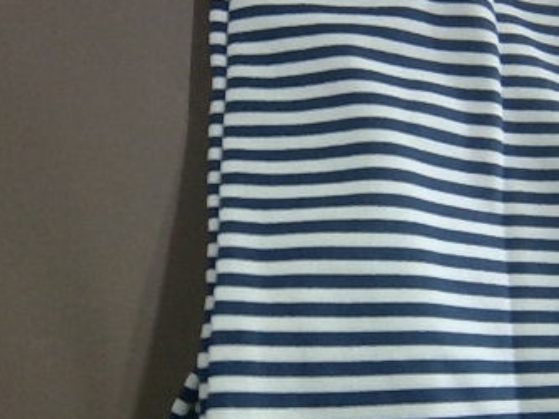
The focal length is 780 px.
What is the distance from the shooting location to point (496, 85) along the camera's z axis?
0.730 ft

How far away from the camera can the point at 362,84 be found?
0.673ft

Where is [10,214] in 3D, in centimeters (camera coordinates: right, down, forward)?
(-6.1, 0.1, 17.2)

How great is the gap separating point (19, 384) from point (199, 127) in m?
0.076

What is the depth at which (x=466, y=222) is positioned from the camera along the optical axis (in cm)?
20.9

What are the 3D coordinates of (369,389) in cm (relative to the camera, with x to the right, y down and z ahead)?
(2.1, 4.2, 18.1)

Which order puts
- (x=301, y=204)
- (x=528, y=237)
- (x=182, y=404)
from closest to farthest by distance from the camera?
(x=182, y=404) → (x=301, y=204) → (x=528, y=237)

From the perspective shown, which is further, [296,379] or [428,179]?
[428,179]

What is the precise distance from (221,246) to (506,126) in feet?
0.297

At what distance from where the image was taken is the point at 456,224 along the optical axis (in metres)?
0.207

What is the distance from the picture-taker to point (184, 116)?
0.193m

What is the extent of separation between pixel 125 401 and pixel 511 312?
0.103 m

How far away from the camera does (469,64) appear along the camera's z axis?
221mm

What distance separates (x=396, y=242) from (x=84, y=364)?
81 millimetres

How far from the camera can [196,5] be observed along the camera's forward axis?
202 millimetres

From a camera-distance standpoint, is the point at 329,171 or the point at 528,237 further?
the point at 528,237

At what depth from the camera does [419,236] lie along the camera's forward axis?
19.9cm

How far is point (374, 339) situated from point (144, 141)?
0.239 feet

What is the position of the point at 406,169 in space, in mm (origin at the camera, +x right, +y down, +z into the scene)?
(32, -10, 202)

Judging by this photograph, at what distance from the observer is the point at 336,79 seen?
0.204 meters

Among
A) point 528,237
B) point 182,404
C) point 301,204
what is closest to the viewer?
point 182,404

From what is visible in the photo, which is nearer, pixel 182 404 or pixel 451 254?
pixel 182 404
